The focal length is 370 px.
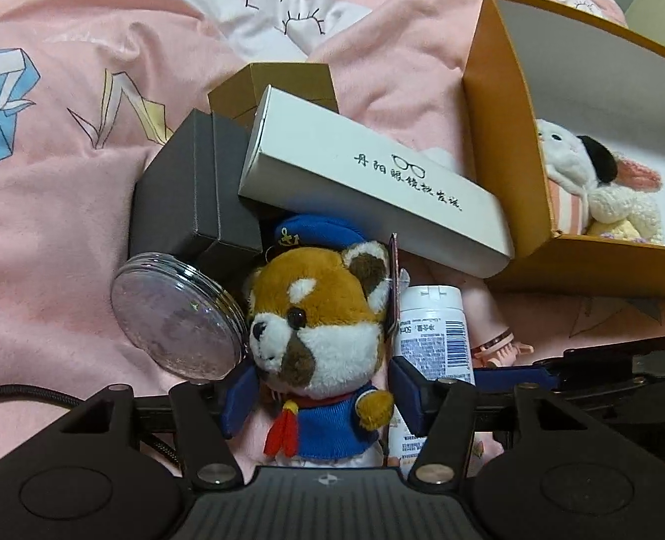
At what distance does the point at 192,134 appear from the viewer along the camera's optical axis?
0.505 ft

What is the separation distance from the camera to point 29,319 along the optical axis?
10.9cm

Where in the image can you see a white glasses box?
(374, 184)

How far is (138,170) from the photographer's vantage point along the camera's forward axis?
192 mm

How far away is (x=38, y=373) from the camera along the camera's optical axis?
0.097m

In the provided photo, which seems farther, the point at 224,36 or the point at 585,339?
the point at 224,36

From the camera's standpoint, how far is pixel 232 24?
27.0 cm

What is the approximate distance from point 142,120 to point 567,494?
0.270 metres

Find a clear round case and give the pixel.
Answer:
(176,312)

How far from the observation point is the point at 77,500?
4.3cm

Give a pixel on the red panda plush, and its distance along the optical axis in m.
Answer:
[319, 322], 0.133 m

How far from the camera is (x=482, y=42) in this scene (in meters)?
0.243

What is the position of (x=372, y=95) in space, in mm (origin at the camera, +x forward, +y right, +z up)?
(278, 33, 142)

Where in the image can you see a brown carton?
(276, 84)

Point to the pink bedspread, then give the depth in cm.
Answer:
(51, 224), 12.7 cm

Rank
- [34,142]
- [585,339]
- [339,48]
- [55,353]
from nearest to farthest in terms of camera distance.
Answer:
[55,353]
[34,142]
[585,339]
[339,48]

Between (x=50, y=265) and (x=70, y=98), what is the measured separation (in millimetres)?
107

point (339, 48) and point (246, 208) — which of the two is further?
point (339, 48)

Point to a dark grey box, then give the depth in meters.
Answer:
(191,193), 0.141 meters

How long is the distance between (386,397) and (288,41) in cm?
31.7

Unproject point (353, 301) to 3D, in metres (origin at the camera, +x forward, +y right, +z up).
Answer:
(0.137, 0.008, -0.012)

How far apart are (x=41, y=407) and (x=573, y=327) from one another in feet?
1.007

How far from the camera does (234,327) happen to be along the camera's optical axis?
150 mm
